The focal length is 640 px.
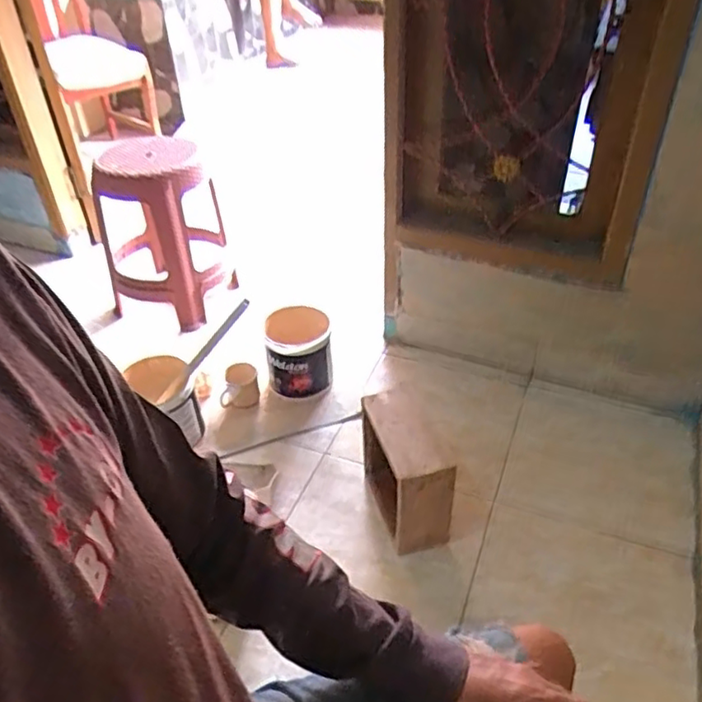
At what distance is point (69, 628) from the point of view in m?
0.23

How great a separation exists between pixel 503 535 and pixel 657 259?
2.116ft

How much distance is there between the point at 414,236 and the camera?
5.034 ft

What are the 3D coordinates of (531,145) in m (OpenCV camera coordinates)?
(0.376, -0.427, 1.324)

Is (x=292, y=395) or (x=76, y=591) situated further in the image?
(x=292, y=395)

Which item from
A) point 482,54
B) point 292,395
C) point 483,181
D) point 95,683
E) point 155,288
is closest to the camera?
point 95,683

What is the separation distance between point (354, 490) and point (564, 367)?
60.5 cm

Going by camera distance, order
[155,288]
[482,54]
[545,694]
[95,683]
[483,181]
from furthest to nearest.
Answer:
[155,288]
[483,181]
[482,54]
[545,694]
[95,683]

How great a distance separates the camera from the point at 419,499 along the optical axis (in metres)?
1.26

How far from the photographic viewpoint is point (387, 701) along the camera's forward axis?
53.3cm

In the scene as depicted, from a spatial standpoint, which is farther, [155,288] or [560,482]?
[155,288]

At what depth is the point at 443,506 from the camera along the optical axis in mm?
1232

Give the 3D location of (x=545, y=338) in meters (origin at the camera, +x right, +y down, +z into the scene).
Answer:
(0.469, -0.031, 1.541)

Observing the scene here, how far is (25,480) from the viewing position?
0.24m

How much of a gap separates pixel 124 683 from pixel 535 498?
3.775 feet

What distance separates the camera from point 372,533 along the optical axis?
1.37m

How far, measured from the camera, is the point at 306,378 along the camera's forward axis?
151.0 cm

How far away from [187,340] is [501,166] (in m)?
1.03

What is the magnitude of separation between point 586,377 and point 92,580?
148.1 centimetres

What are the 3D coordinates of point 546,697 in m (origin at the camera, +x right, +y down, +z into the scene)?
(0.149, 0.264, 0.486)

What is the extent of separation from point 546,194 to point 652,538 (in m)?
0.75

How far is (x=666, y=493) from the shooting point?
4.266ft

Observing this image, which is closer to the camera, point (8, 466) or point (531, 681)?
point (8, 466)
